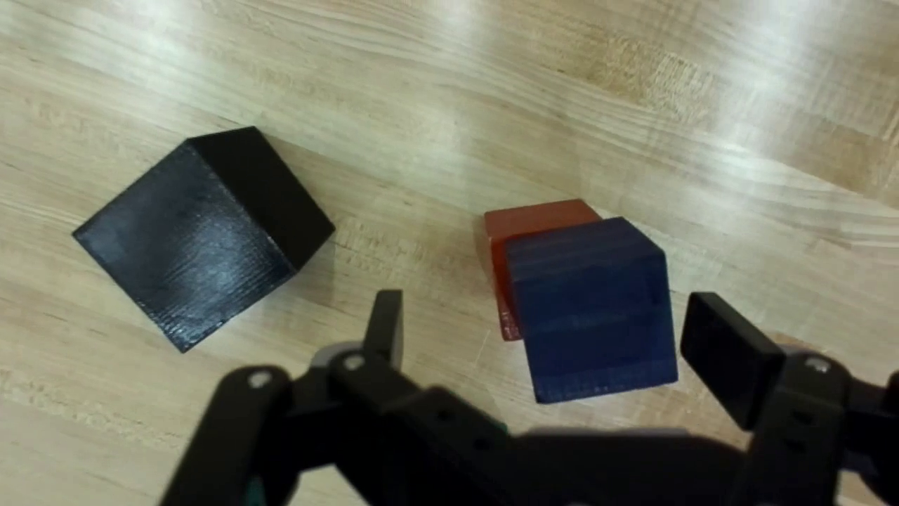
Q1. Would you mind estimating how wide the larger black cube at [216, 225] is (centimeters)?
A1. ~8.8 centimeters

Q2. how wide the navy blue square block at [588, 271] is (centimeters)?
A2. ~4.9 centimeters

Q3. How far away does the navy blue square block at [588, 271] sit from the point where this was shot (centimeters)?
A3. ~16.8 centimeters

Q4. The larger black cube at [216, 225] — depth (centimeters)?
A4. ~20.0 centimeters

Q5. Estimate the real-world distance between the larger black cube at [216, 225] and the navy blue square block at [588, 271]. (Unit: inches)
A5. ~5.5 inches

